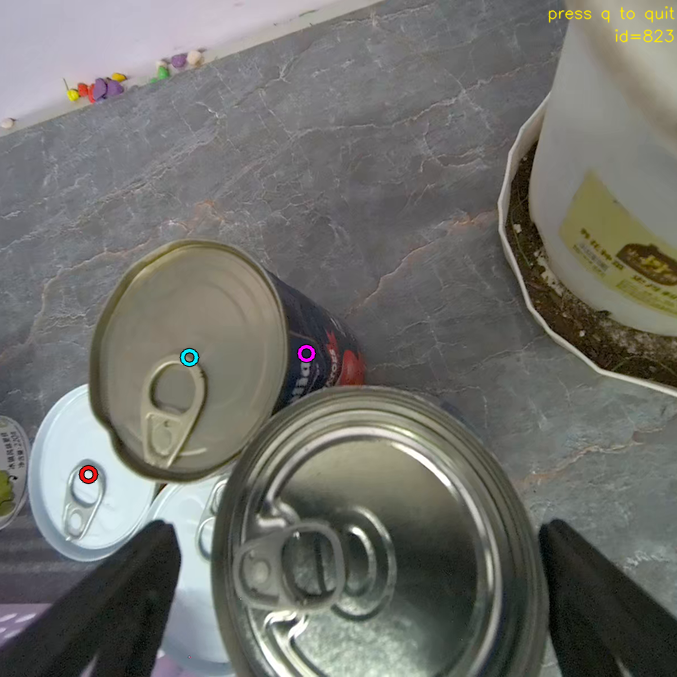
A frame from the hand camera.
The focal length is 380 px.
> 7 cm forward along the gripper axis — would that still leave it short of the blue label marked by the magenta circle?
no
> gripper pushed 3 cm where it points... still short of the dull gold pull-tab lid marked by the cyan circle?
yes
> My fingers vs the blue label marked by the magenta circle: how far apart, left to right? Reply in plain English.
About 1.6 cm to the left.
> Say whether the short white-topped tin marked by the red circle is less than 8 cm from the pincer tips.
no
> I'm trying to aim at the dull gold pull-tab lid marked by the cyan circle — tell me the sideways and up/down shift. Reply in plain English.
Roughly 5.4 cm to the left and 2.5 cm up.
